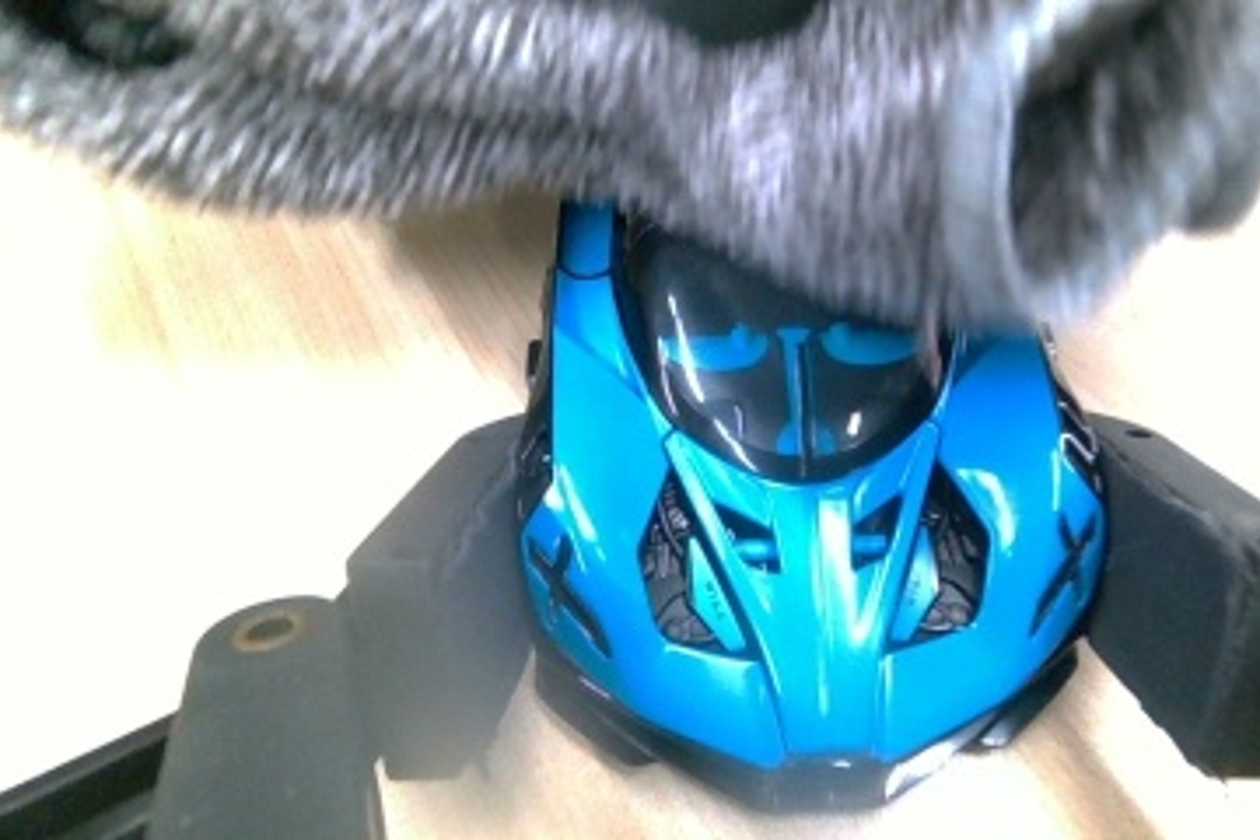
Q1. Could you tell me the width of the blue toy race car?
A1. About 0.057 m

